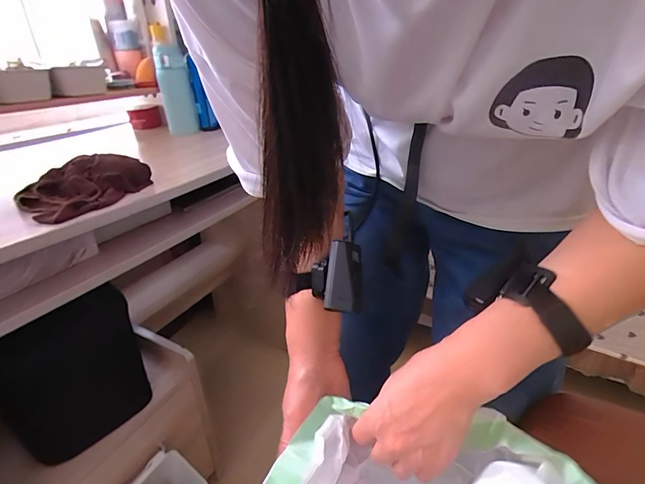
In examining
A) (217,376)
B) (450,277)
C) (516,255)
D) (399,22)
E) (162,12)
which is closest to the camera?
(399,22)

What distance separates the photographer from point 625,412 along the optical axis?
2.620ft

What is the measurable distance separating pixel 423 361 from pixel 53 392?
2.033ft

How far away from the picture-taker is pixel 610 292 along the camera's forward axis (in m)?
0.264

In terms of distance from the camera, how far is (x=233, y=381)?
45.52 inches

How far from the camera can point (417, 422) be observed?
29.0 cm

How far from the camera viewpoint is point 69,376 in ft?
2.034

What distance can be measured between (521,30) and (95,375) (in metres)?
0.787

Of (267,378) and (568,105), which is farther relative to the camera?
(267,378)

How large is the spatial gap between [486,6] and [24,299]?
531mm

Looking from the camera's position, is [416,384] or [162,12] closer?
[416,384]

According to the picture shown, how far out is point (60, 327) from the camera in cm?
54.2

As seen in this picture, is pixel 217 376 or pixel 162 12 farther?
pixel 217 376

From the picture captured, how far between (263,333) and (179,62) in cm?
84.9

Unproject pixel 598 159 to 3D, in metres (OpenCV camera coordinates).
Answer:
(0.210, -0.062, 0.279)

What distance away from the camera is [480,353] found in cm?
28.9

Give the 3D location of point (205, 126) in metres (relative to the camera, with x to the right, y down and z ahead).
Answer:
(-0.280, -0.276, 0.881)

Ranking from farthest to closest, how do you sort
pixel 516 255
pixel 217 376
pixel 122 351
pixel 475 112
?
pixel 217 376
pixel 122 351
pixel 516 255
pixel 475 112

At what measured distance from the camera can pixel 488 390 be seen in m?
0.282

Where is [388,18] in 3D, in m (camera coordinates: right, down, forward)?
(0.037, -0.125, 0.206)

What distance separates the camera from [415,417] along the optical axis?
291 mm

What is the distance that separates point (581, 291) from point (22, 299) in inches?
22.10

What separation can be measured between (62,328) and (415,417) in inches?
20.84
